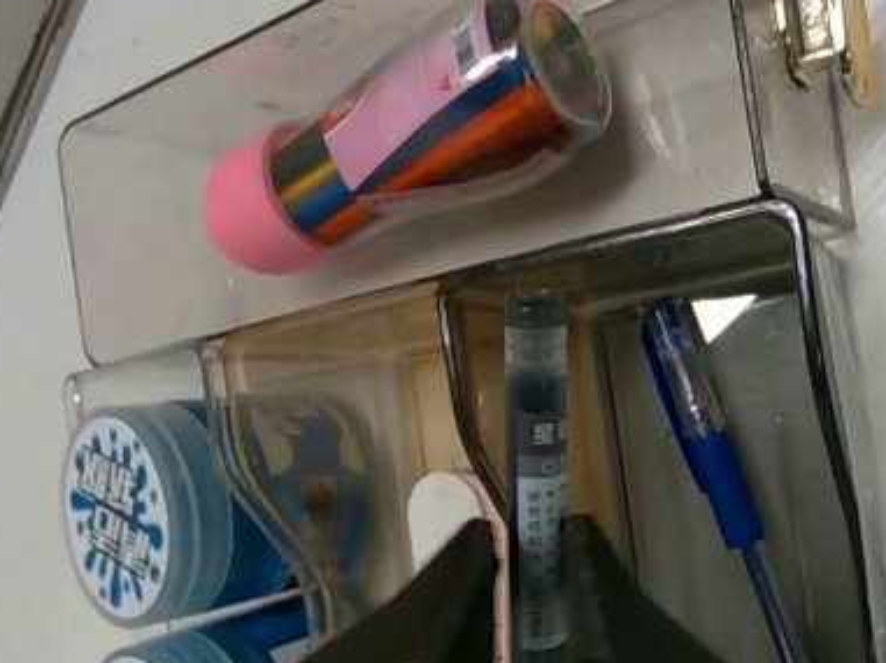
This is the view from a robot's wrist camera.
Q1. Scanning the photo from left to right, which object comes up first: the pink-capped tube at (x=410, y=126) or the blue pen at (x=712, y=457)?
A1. The pink-capped tube.

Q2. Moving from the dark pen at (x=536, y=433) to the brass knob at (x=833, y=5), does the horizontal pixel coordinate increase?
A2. Yes.

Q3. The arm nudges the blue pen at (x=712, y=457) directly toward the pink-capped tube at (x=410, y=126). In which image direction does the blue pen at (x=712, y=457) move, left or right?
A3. Left.

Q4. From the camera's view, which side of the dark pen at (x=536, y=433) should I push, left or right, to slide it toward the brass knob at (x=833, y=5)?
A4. Left.

